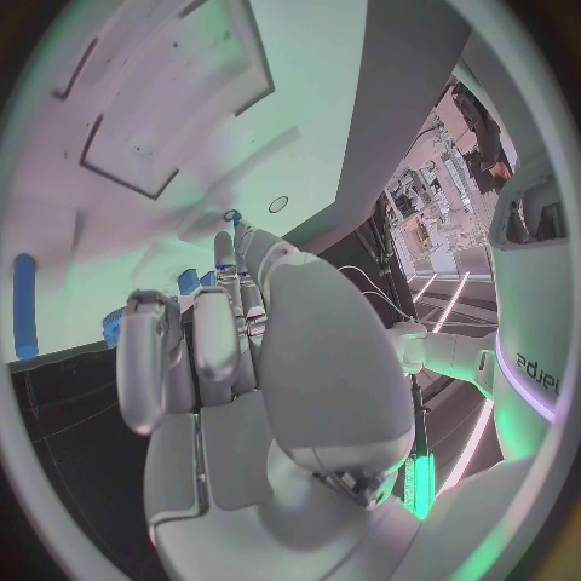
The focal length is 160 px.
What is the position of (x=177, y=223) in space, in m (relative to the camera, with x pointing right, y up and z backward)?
(-0.079, 0.040, -0.103)

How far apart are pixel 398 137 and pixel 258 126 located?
0.645ft

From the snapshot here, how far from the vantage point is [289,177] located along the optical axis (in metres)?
0.133

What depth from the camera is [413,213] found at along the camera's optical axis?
2.533m

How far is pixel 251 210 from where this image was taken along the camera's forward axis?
142 mm

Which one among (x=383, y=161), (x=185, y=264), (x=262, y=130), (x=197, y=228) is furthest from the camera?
(x=383, y=161)

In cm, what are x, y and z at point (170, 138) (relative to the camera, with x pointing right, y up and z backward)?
(-4.4, 4.6, -4.3)

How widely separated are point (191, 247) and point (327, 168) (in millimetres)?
150

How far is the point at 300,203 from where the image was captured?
190mm

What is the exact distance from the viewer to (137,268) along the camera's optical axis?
0.356 ft

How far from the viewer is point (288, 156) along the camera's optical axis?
10.9 cm

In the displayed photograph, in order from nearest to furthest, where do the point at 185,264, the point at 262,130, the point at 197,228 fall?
1. the point at 262,130
2. the point at 197,228
3. the point at 185,264

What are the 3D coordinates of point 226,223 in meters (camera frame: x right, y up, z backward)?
(-0.052, 0.048, -0.138)

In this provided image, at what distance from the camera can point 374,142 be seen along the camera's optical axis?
0.457ft

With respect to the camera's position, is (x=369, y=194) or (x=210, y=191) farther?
(x=369, y=194)

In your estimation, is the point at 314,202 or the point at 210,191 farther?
the point at 314,202

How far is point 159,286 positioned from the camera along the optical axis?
0.502 ft

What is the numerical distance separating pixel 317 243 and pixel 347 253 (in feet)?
0.788

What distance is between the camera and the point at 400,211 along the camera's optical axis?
2701 mm

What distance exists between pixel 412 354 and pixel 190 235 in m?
0.521

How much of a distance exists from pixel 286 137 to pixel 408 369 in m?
0.506

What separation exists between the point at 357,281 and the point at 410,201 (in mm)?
3280

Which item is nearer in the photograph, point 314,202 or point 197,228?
point 197,228
